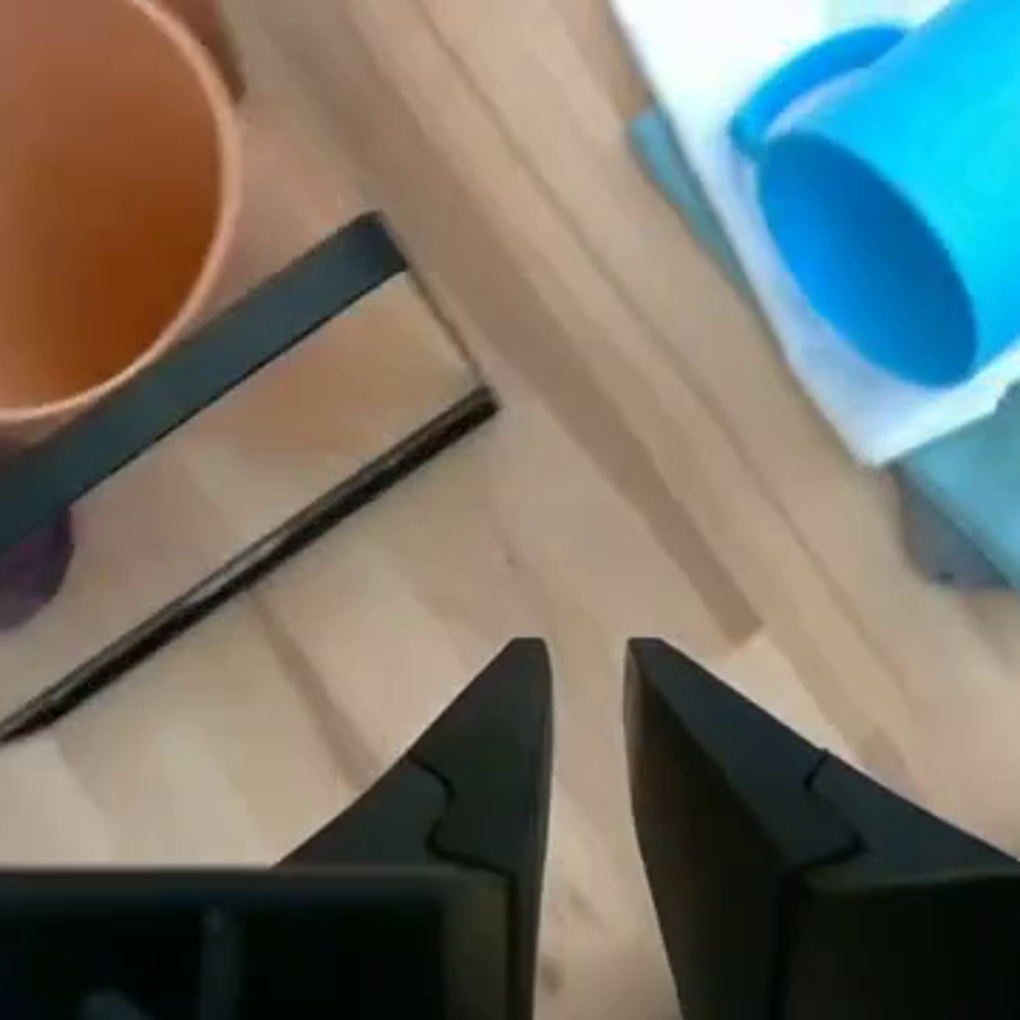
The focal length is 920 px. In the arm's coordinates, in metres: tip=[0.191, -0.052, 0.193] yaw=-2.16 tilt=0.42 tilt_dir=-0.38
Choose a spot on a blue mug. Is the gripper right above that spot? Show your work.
Blue mug: at (1007, 140)
Where the gripper would land: (598, 600)
Offset right in the picture ≈ 0.098 m
Offset up in the picture ≈ 0.115 m
Picture right, in the arm's axes = (cos(yaw), sin(yaw)) = (cos(-2.16), sin(-2.16)) = (-0.556, -0.831)
Picture up, in the arm's axes = (-sin(yaw), cos(yaw)) = (0.831, -0.556)
Move = offset right × picture right + offset up × picture up = 0.098 × (-0.556, -0.831) + 0.115 × (0.831, -0.556) = (0.041, -0.145) m
New position = tip + move = (0.191, -0.052) + (0.041, -0.145) = (0.232, -0.197) m
Length of the move = √(0.041² + (-0.145)²) = 0.151 m
Lined up (within 0.02 m)? 0.151 ≥ 0.02, so no
